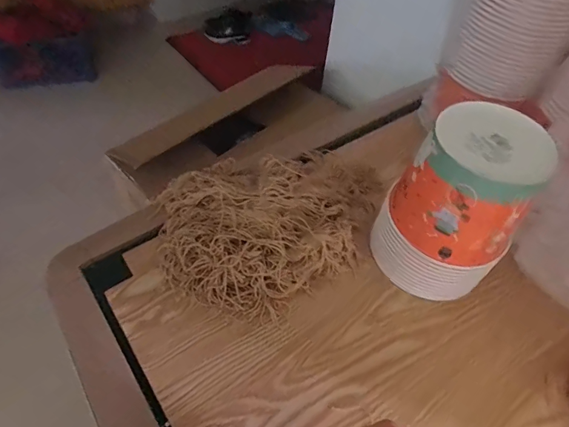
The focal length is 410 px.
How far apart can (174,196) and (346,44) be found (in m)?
0.876

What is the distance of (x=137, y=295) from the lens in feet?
1.780

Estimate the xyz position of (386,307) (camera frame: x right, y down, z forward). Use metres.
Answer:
(0.137, 0.126, 0.544)

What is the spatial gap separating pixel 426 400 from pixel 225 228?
1.076ft

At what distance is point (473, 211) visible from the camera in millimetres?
423

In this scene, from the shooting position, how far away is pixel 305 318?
52.6cm

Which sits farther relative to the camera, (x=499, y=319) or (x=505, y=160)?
(x=499, y=319)

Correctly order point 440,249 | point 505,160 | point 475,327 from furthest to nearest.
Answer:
point 475,327
point 440,249
point 505,160

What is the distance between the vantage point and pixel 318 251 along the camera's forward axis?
0.534 metres

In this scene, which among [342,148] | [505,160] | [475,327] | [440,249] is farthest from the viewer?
[342,148]

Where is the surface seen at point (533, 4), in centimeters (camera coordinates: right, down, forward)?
(32.9, -27.6, 53.5)

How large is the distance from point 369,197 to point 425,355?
252 millimetres

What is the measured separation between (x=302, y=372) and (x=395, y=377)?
0.114 metres

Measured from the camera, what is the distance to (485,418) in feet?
1.533

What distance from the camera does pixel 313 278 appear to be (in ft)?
1.803

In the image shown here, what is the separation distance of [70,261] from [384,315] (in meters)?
0.445

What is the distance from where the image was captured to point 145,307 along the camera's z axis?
533 mm

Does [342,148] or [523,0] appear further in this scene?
[342,148]

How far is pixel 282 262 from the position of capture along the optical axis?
0.530 meters

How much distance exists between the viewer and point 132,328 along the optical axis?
0.513 m

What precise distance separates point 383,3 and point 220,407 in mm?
1101

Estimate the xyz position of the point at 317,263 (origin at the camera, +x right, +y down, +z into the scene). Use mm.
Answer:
(43, 66, 538)

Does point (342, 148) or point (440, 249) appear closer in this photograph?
point (440, 249)
